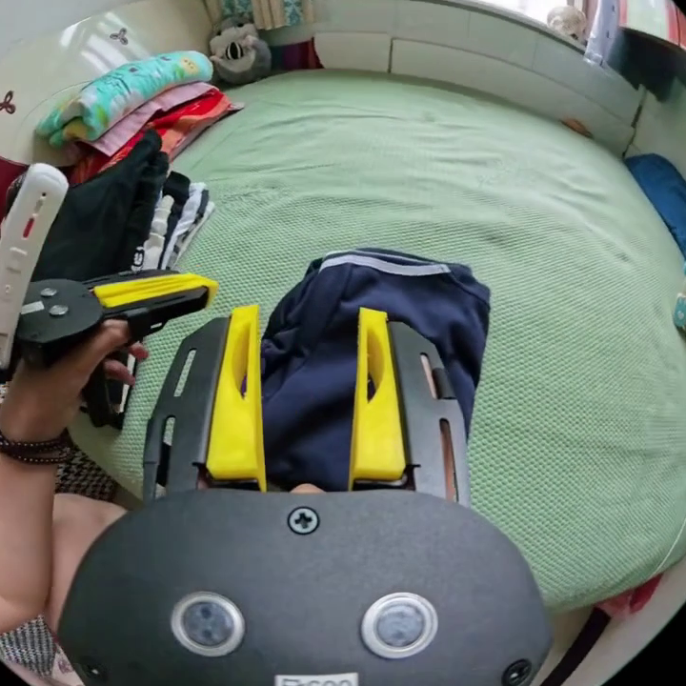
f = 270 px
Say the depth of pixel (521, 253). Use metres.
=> 0.39m
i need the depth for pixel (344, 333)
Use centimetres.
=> 30cm
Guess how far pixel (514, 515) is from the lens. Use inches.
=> 10in
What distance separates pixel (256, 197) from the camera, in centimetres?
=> 45cm
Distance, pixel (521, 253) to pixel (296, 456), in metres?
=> 0.46m
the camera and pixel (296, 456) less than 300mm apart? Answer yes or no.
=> yes
